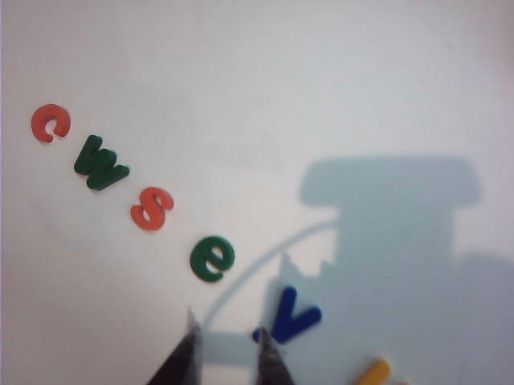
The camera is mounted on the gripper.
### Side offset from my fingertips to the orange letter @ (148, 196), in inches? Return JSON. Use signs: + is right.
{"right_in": -2.3}

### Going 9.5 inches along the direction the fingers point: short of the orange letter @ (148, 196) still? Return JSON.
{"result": false}

